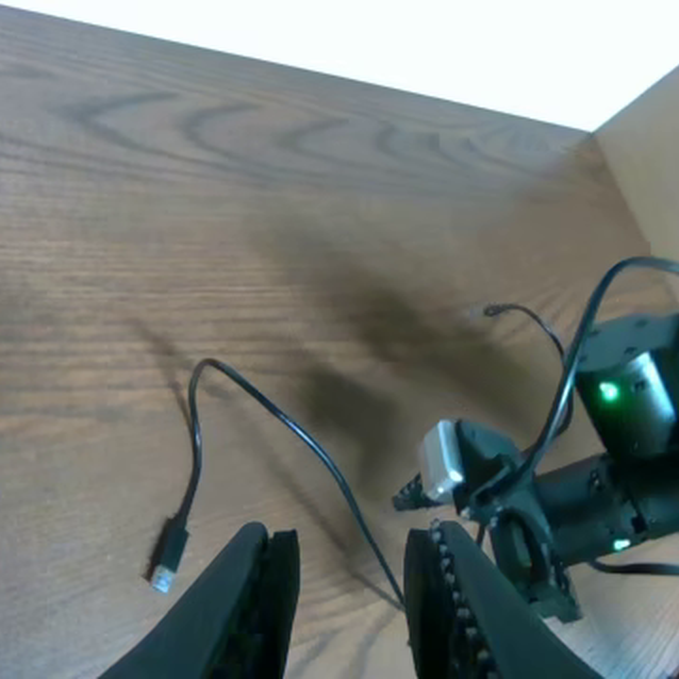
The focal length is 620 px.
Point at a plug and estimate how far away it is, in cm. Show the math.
Position in the image: (170, 546)
Opposite edges: (157, 589), (179, 517)
Apparent span = √((179 - 157)² + (589 - 517)²) = 75 px
Physical span ≈ 4.5 cm
Distance = focal length × physical span / apparent span = 620 × 4.5 / 75 = 37.2 cm
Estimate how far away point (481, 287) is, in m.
0.700
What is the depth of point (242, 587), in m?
0.072
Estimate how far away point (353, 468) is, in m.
0.497
